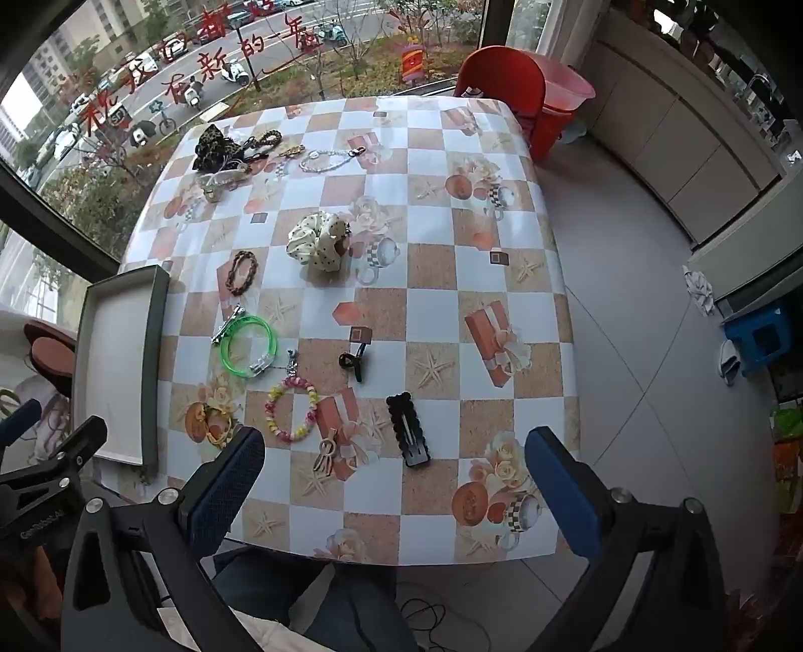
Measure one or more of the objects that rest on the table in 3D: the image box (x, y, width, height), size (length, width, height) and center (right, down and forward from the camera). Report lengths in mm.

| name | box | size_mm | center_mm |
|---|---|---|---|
| white fabric scrunchie | [286, 211, 62, 61] | [93, 72, 52] | [-105, -114, 372] |

